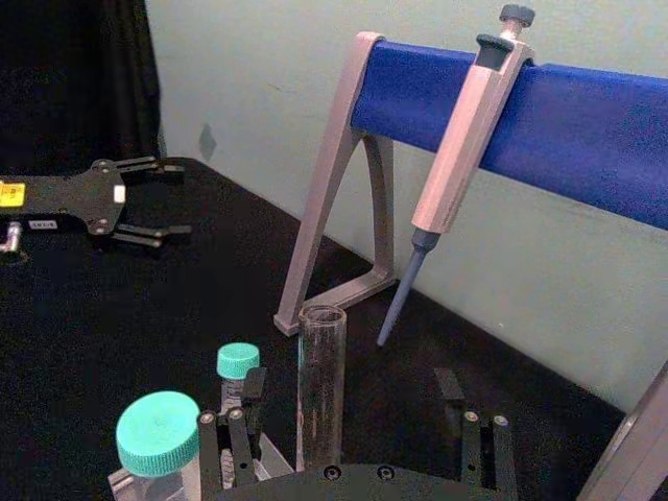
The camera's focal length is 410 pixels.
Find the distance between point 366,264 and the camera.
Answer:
54.1 centimetres.
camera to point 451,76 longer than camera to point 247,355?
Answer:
Yes.
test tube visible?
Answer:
Yes.
